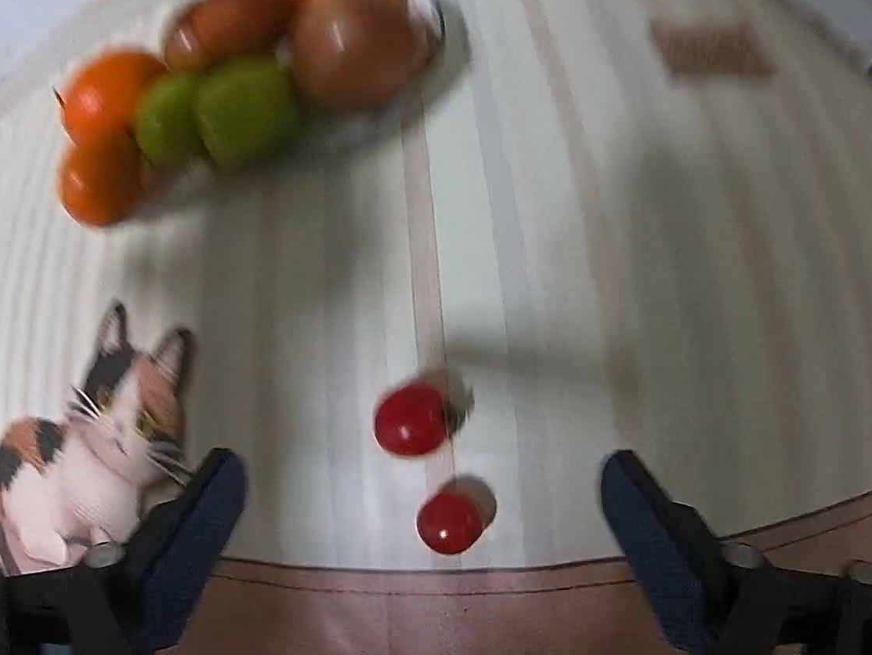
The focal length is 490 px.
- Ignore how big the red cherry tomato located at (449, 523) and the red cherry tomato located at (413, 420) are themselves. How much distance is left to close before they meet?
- Approximately 1.7 cm.
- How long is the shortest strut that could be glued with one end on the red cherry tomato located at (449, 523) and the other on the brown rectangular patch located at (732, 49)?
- Approximately 24.2 cm.
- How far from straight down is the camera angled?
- Approximately 17 degrees.
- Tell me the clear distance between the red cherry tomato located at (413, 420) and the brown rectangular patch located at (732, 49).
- Approximately 21.3 cm.
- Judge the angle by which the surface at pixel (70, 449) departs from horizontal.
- Approximately 0 degrees.
